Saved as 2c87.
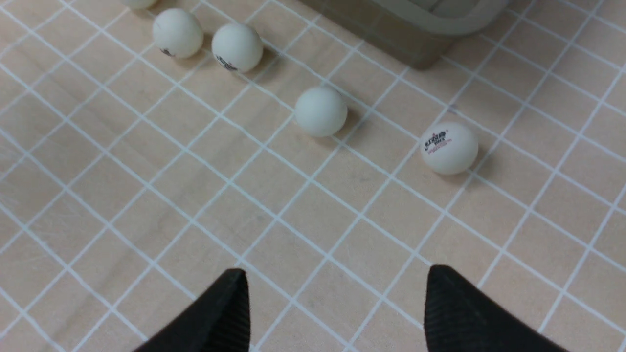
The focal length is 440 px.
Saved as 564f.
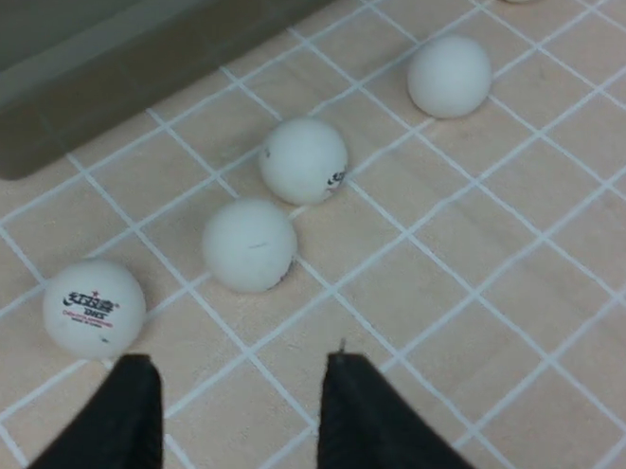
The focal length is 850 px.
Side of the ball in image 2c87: right.
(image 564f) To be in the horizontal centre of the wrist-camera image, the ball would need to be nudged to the right.
